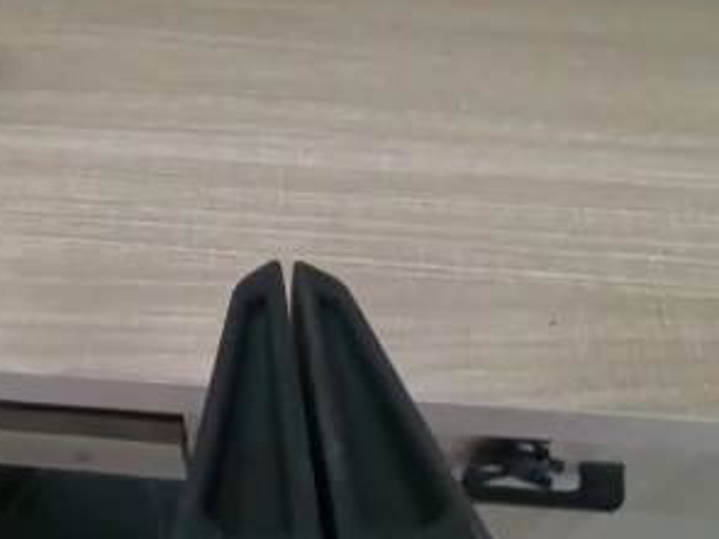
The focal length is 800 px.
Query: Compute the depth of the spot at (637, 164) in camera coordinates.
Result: Its depth is about 37.7cm.
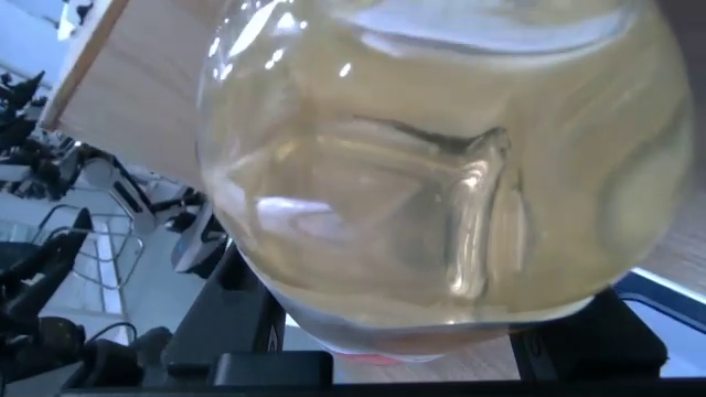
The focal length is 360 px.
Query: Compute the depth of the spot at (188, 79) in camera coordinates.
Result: Its depth is about 55.9cm.
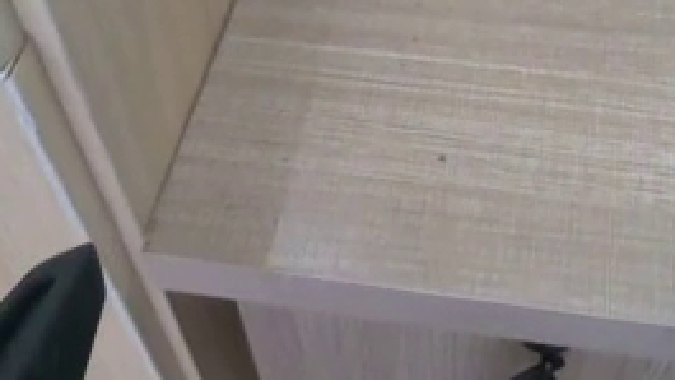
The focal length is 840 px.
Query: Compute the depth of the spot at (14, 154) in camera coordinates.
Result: Its depth is about 25.3cm.
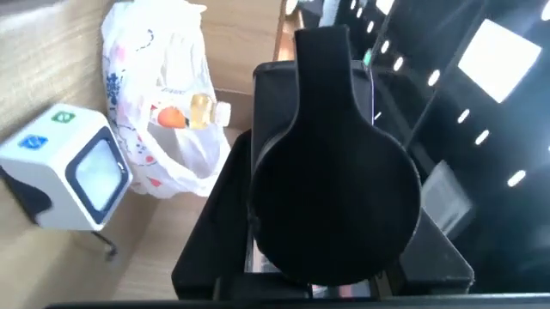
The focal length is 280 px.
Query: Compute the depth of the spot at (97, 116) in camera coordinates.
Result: Its depth is about 31.0cm.
